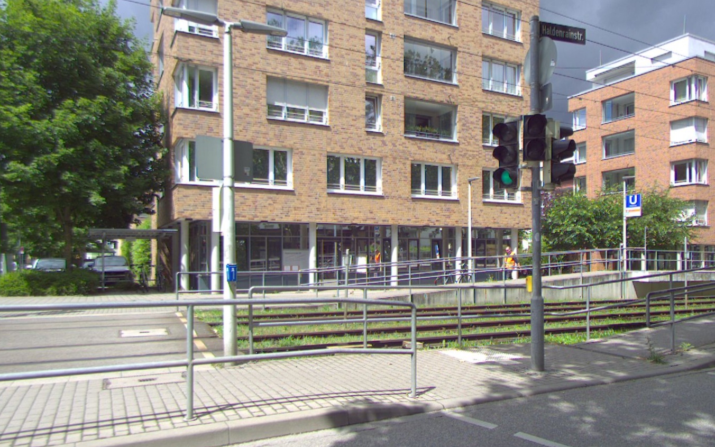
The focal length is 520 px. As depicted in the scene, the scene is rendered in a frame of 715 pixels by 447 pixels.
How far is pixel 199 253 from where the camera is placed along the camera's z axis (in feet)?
69.6

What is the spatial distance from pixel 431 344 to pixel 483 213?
18.7m

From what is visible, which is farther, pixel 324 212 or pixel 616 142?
pixel 616 142

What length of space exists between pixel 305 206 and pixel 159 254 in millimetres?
9614

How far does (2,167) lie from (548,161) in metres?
18.7

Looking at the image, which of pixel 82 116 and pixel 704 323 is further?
pixel 82 116

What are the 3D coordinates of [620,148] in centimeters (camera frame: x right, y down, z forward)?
(2164, -589, 4194)

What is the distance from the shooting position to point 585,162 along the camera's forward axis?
42.5 meters

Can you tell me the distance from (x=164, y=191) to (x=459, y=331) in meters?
17.2

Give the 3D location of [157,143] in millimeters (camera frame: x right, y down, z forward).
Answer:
(-8706, -3330, 23594)

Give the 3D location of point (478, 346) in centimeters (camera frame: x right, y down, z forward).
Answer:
(183, 178, 767)

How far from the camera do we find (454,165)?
2582 cm

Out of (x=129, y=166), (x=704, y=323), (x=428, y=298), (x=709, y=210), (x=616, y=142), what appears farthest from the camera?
(x=616, y=142)

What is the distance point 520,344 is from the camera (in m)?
7.76

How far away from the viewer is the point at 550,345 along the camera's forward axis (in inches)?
307

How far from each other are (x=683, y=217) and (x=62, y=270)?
33.4 meters

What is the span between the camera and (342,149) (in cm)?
2312

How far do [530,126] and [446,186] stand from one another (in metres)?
19.7

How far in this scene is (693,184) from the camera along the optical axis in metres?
34.5

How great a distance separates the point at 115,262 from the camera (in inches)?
978

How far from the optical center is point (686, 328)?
8660 millimetres

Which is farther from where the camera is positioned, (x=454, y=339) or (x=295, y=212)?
(x=295, y=212)

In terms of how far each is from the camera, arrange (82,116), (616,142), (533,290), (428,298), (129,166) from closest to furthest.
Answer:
(533,290), (428,298), (82,116), (129,166), (616,142)
